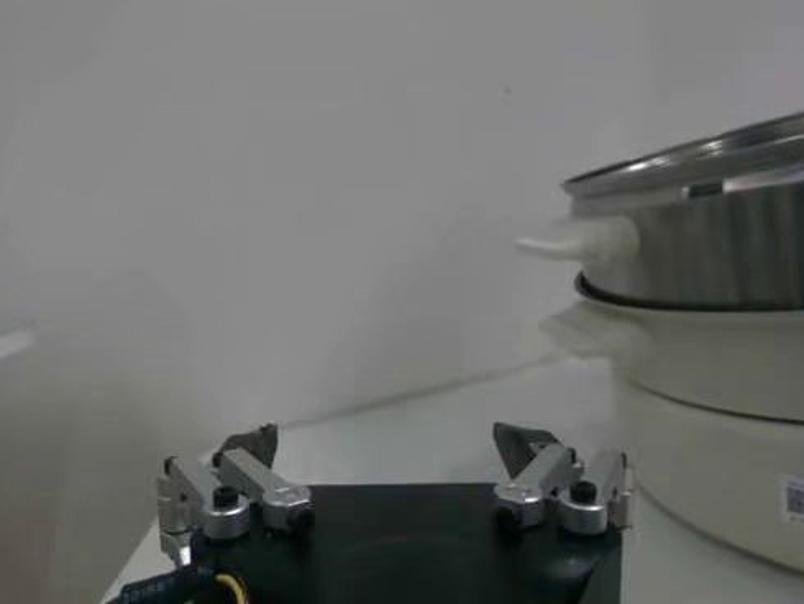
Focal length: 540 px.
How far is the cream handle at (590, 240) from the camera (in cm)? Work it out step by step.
True size ≈ 7.1 cm
Edges: (519, 240), (639, 240)
Apparent size = 639 - 519 = 120 px
Distance = focal length · true size / apparent size = 540 · 7.1 / 120 = 31.9 cm
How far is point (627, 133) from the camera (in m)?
0.61
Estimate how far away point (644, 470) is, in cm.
34.4
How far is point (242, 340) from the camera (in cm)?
66.2
